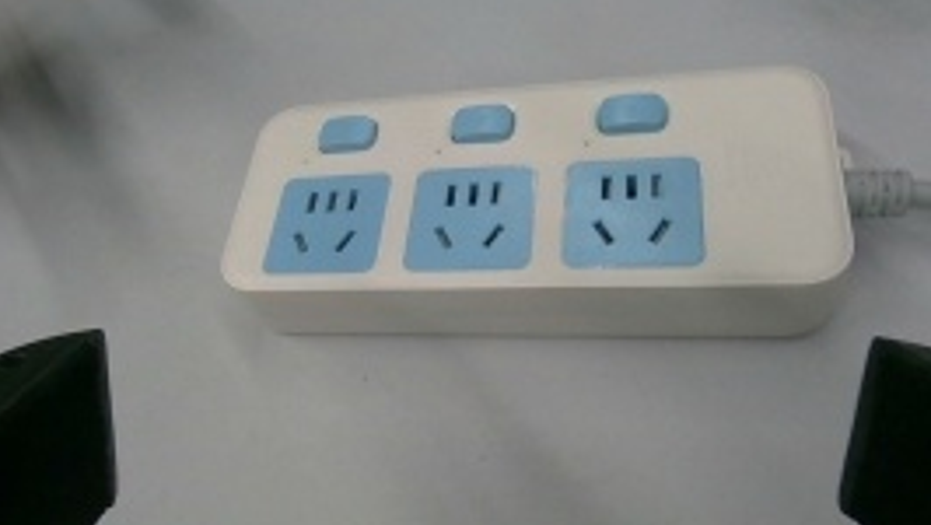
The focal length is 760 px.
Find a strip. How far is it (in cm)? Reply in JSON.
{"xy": [551, 201], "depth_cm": 20.4}
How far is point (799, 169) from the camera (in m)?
0.189
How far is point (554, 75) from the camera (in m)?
0.267
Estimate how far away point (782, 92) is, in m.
0.202
